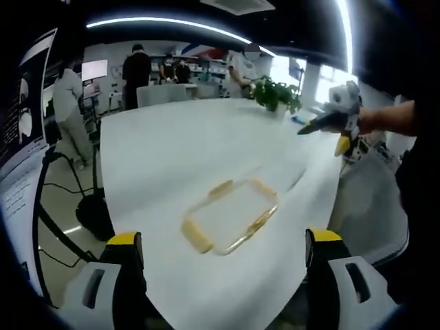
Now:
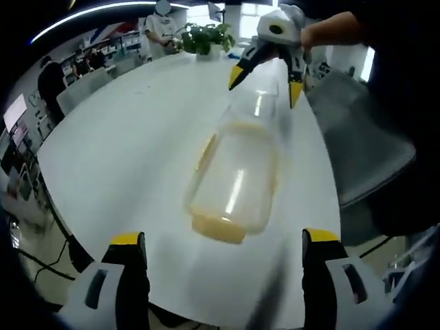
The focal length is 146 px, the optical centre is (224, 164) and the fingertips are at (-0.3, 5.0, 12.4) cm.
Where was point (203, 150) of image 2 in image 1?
[216, 186]
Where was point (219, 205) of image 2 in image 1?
[206, 225]
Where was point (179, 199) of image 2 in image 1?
[183, 209]
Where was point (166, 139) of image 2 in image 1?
[201, 168]
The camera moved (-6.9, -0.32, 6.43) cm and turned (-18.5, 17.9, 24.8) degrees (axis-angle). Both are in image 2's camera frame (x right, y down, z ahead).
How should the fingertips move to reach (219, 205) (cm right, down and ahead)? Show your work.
Match in image 1: (206, 225)
Lens distortion: small
Without the rotation = (206, 225) rotated by (18.5, -17.9, -24.8) degrees = (179, 189)
Parallax in x = 179 - 219 = -40 px
Pixels from centre = 179 - 224 = -45 px
Depth = (focal length × move right - pixels from centre × move ahead) / parallax = (146 × (-6.9) - (-45) × 6.43) / (-40) = (-1007.4 - (-289.35)) / (-40) = -718.05 / (-40) = 18.0 cm
Right of the camera = (x - centre x) × depth / focal length = (219 - 224) × 18.0 / 146 = -0.6 cm
Down from the camera = (y - centre y) × depth / focal length = (205 - 164) × 18.0 / 146 = 5.1 cm
From the fingertips = (right, down, depth) - fingertips = (-0.6, 5.1, 18.0) - (-0.3, 5.0, 12.4) = (-0.3, 0.1, 5.6) cm
Between the fingers? no
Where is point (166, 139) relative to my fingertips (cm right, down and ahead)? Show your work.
Match in image 1: (201, 168)
Lens distortion: too large to triangulate
Estimated depth ≈ 26.1 cm
Right of the camera ≈ -11.2 cm
Down from the camera ≈ -4.8 cm
From the fingertips = (right, down, depth) - fingertips = (-11.2, -4.8, 26.1) - (-0.3, 5.0, 12.4) = (-10.9, -9.8, 13.7) cm
Between the fingers? no
